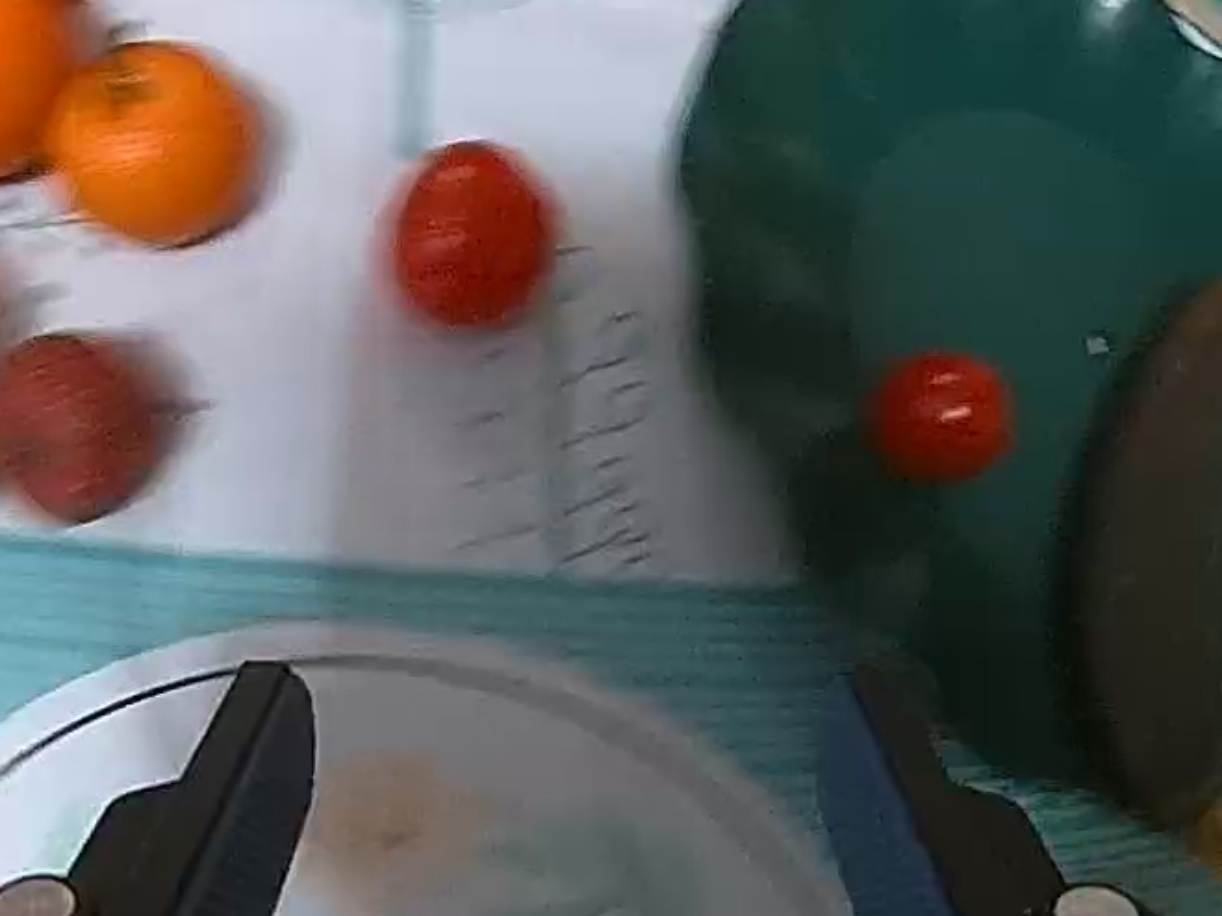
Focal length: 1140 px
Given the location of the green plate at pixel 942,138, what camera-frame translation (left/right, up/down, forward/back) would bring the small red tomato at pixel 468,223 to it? 0.116 m right, 0.036 m up, 0.070 m forward
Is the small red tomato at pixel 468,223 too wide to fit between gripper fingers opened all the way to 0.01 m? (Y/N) Y
